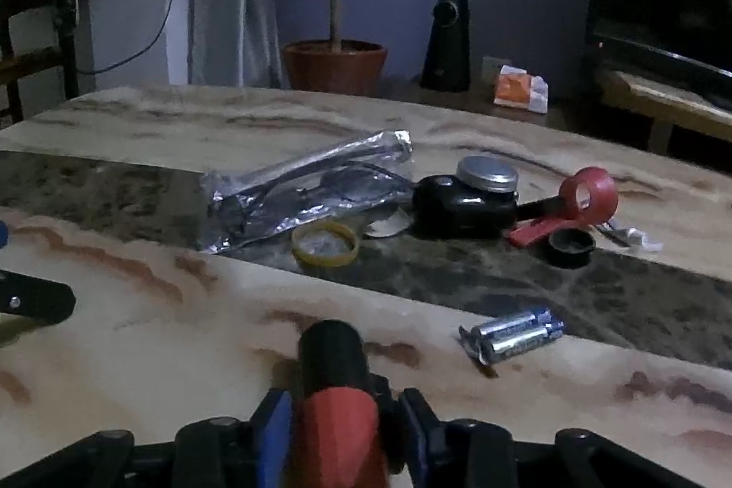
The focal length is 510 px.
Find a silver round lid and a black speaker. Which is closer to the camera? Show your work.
Silver round lid: pixel (488, 174), depth ~ 28.6 cm
Black speaker: pixel (447, 70), depth ~ 116.0 cm
Depths: 28.6 < 116.0
Closer to the camera: silver round lid
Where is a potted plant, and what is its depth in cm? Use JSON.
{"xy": [335, 64], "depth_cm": 103.7}
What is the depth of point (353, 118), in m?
0.509
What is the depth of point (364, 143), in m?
0.310
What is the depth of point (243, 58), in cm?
116.9
